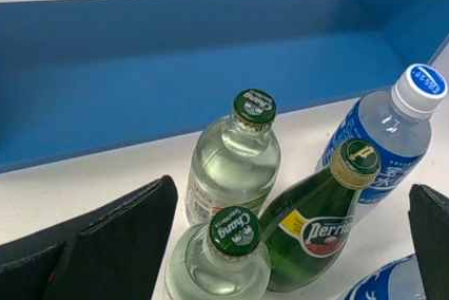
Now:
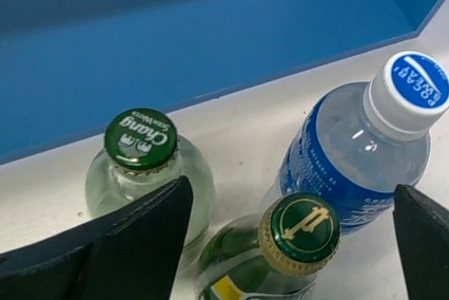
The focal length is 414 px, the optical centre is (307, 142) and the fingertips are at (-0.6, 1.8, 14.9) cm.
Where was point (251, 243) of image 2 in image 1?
[319, 181]
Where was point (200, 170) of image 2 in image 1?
[276, 147]
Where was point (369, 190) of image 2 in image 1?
[393, 154]
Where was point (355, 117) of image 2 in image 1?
[385, 107]
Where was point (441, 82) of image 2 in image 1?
[440, 81]
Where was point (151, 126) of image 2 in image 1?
[261, 99]
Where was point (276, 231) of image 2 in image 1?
[345, 155]
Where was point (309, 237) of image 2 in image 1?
[364, 160]
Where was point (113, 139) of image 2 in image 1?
[239, 104]
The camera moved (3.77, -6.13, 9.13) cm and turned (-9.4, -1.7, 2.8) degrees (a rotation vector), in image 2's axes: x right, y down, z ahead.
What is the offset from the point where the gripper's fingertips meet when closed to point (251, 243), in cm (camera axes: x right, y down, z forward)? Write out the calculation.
Same point in image 1: (319, 181)
Lens distortion: small
With the camera's turn undone = (319, 181) rotated by (9.4, 1.7, -2.8) degrees = (332, 112)
Parallax in y = 112 - 243 = -131 px
Pixels from centre = 112 - 142 = -30 px
Depth = (focal length × move down - pixels from centre × move ahead) / parallax = (414 × (-6.13) - (-30) × 9.13) / (-131) = (-2537.82 - (-273.9)) / (-131) = -2263.92 / (-131) = 17.3 cm
Right of the camera = (x - centre x) × depth / focal length = (251 - 307) × 17.3 / 414 = -2.3 cm
Down from the camera = (y - centre y) × depth / focal length = (243 - 142) × 17.3 / 414 = 4.2 cm
Offset = (right, down, depth) - fingertips = (-2.3, 4.2, 17.3) - (-0.6, 1.8, 14.9) = (-1.7, 2.4, 2.4) cm
Between the fingers? no
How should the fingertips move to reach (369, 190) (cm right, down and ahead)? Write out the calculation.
Same point in image 1: (393, 154)
Lens distortion: small
With the camera's turn undone = (393, 154) rotated by (9.4, 1.7, -2.8) degrees = (406, 81)
Parallax in y = 81 - 190 = -109 px
Pixels from centre = 81 - 142 = -61 px
Depth = (focal length × move down - pixels from centre × move ahead) / parallax = (414 × (-6.13) - (-61) × 9.13) / (-109) = (-2537.82 - (-556.93)) / (-109) = -1980.89 / (-109) = 18.2 cm
Right of the camera = (x - centre x) × depth / focal length = (369 - 307) × 18.2 / 414 = 2.7 cm
Down from the camera = (y - centre y) × depth / focal length = (190 - 142) × 18.2 / 414 = 2.1 cm
Offset = (right, down, depth) - fingertips = (2.7, 2.1, 18.2) - (-0.6, 1.8, 14.9) = (3.3, 0.3, 3.3) cm
Between the fingers? no
